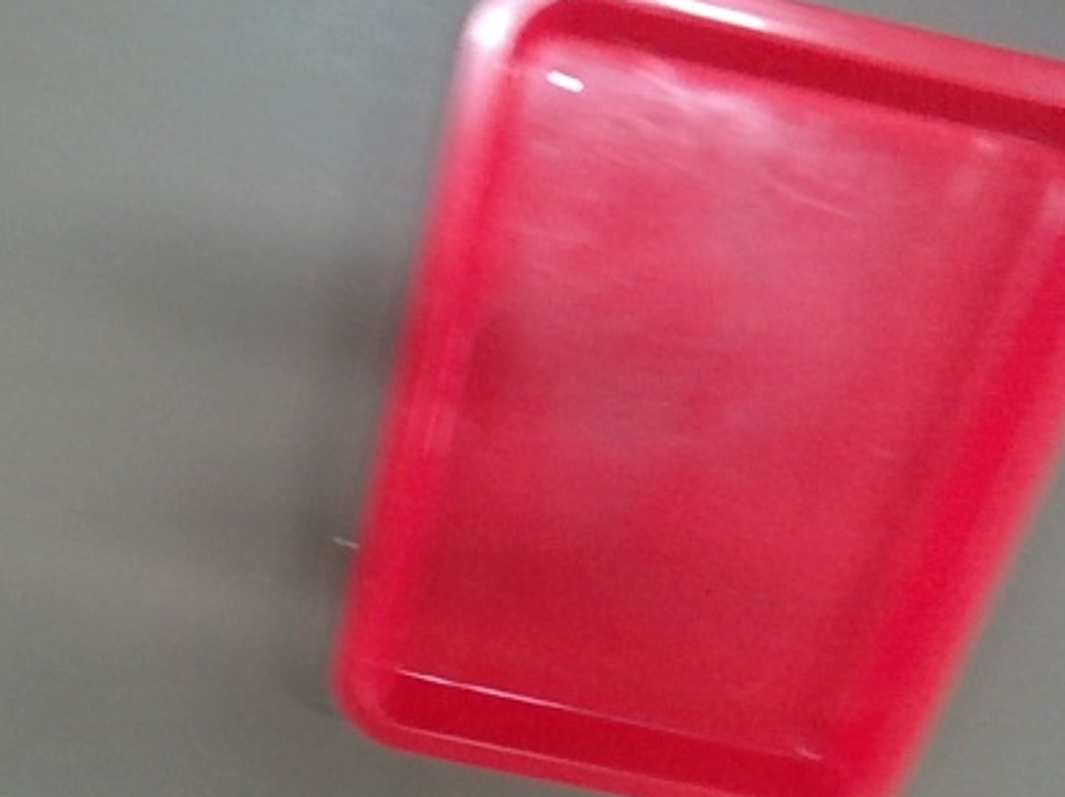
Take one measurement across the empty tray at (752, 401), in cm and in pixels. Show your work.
Physical size ≈ 26.7 cm
Opposite edges: (406, 334), (1049, 469)
Size in the image = √((1049 - 406)² + (469 - 334)²) = 657 px
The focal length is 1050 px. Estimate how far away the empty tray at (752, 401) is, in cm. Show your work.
Depth = focal length · physical size / size in the image = 1050 · 26.7 / 657 = 42.7 cm
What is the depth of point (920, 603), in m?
0.46
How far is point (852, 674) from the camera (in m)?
0.49
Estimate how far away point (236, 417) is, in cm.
46.4
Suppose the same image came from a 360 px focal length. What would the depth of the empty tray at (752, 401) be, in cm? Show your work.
Depth = focal length · physical size / size in the image = 360 · 26.7 / 657 = 14.6 cm
